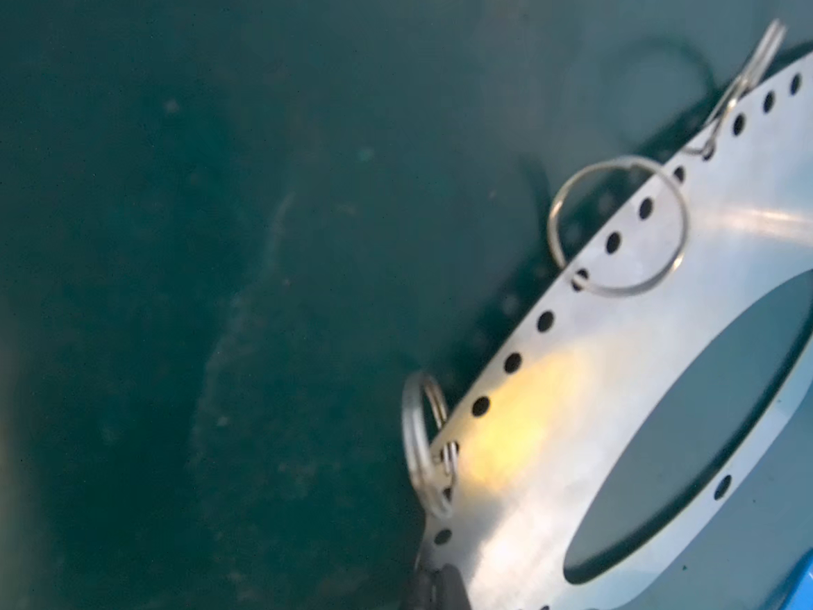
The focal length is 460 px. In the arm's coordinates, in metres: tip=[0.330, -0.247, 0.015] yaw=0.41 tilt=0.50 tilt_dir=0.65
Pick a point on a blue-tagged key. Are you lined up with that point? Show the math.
Blue-tagged key: pixel (795, 599)
Going straight down, the gripper lands at: (415, 577)
Gap right in the image ≈ 0.189 m
Gap up in the image ≈ -0.101 m
Image right, in the arm's axes = (cos(yaw), sin(yaw)) = (cos(0.41), sin(0.41)) = (0.917, 0.399)
Image up, in the arm's axes = (-sin(yaw), cos(yaw)) = (-0.399, 0.917)
Move = gap right × image right + gap up × image up = 0.189 × (0.917, 0.399) + (-0.101) × (-0.399, 0.917) = (0.214, -0.017) m
Goal = tip + move = (0.330, -0.247) + (0.214, -0.017) = (0.544, -0.264) m
Distance to move = √(0.214² + (-0.017)²) = 0.215 m
Lined up (within 0.02 m)? 0.215 ≥ 0.02, so no
